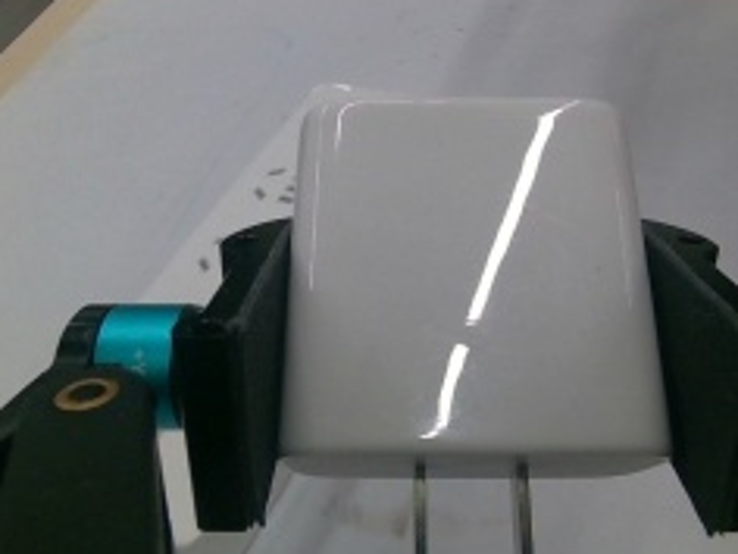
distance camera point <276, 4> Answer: 45.3 centimeters from the camera.
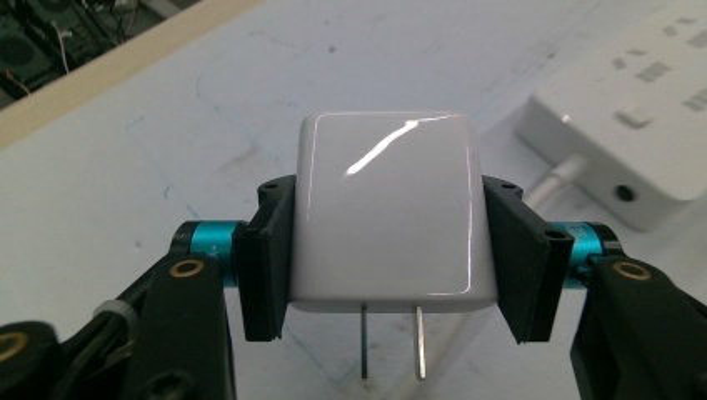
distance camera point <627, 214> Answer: 17.2 centimeters from the camera.
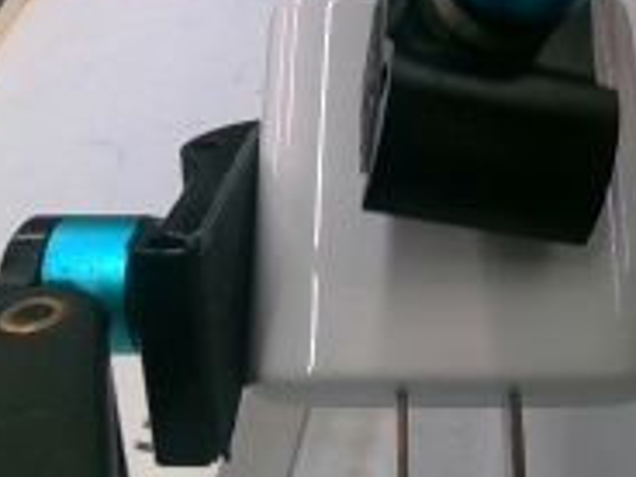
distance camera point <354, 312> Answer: 8.7 centimeters from the camera.
